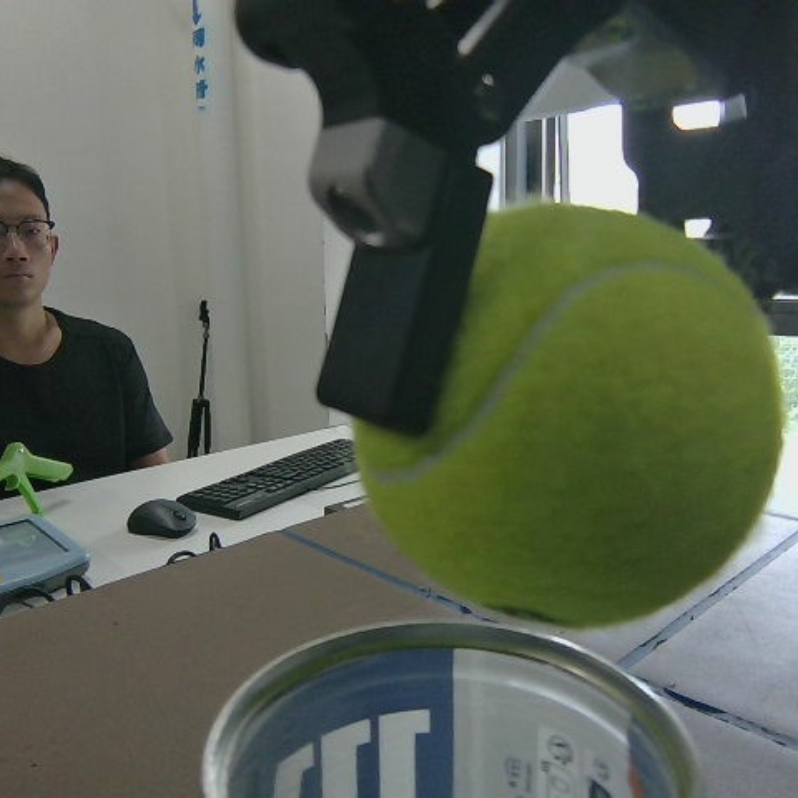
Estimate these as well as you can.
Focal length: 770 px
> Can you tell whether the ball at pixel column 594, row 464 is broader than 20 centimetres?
nope
